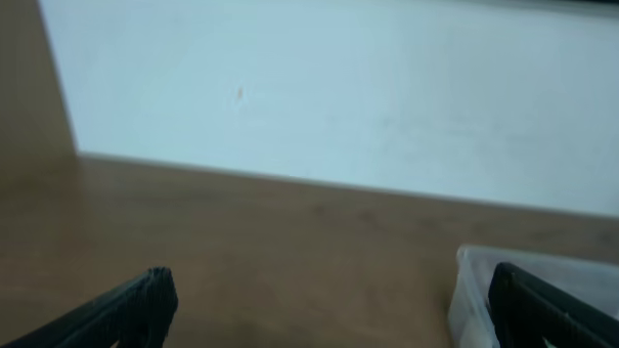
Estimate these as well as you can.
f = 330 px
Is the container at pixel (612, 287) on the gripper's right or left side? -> Right
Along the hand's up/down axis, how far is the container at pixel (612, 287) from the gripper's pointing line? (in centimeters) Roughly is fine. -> Down: 21 centimeters
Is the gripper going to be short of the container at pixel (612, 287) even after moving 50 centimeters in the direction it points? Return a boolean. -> False
